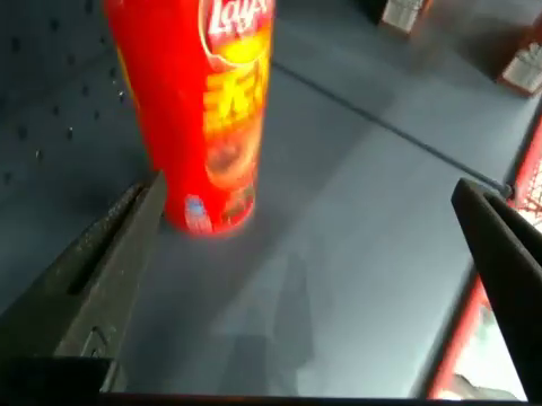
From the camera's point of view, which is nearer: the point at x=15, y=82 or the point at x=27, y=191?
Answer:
the point at x=15, y=82
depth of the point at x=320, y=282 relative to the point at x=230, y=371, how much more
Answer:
~1.3 in
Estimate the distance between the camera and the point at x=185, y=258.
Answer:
~9.4 in
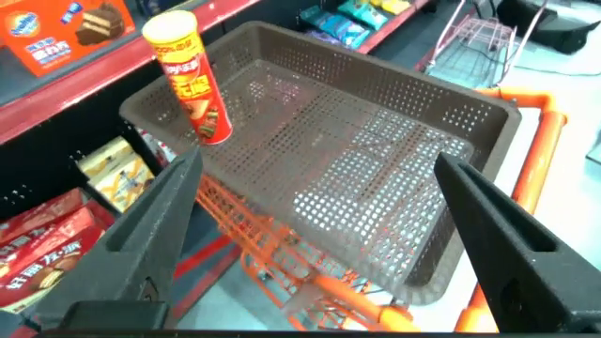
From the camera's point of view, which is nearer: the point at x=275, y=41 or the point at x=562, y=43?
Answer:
the point at x=275, y=41
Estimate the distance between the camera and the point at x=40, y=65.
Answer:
~17.7 in
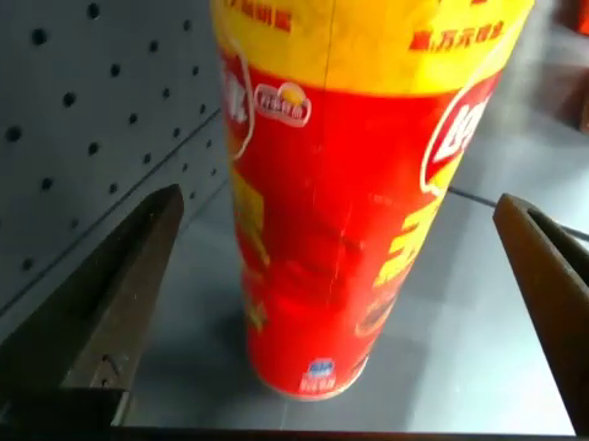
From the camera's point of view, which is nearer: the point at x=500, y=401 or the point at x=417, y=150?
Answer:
the point at x=417, y=150
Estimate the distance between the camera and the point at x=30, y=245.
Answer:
~6.4 in
